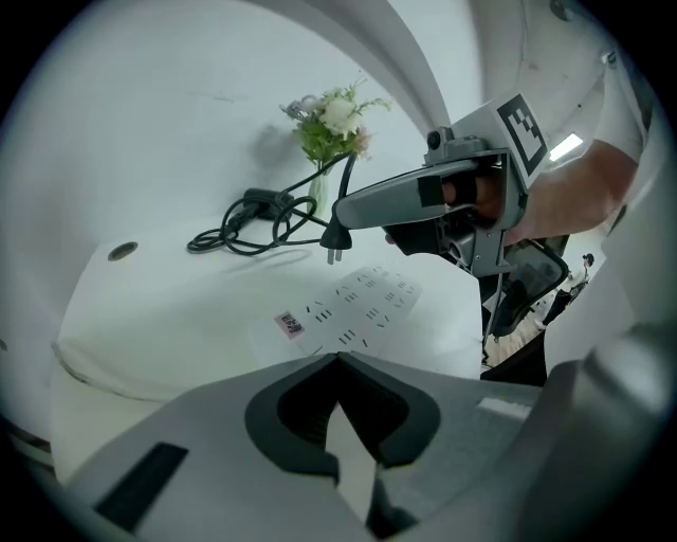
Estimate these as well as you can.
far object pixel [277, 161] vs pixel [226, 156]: Pixel [277, 161].
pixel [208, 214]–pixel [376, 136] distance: 76.1 cm.
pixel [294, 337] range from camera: 12.2 cm.
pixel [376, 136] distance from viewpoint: 61.5 cm.
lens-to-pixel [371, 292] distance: 19.2 cm.
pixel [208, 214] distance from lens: 33.5 cm.
